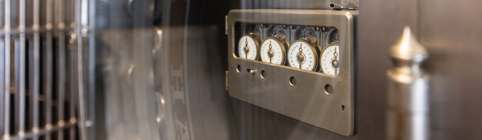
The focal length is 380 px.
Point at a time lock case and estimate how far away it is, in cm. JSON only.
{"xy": [295, 63], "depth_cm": 52.1}
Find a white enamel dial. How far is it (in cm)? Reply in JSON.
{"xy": [330, 59], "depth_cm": 47.9}
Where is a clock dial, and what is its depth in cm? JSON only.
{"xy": [303, 55], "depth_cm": 51.1}
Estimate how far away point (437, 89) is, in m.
0.413
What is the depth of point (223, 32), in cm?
60.8
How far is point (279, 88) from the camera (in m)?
0.539
